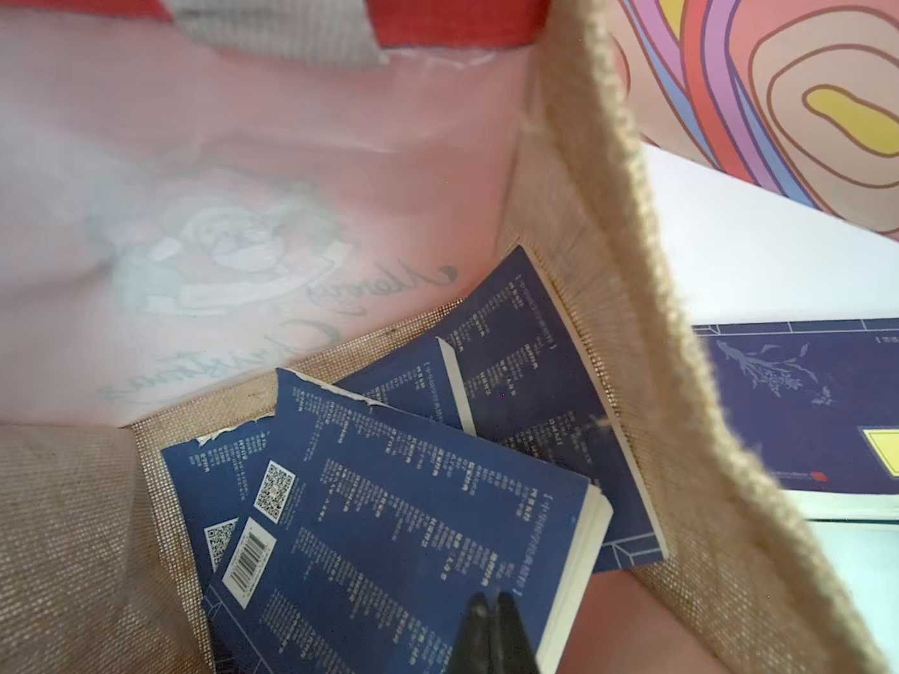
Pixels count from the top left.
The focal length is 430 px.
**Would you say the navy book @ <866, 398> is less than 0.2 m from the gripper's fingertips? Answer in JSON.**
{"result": false}

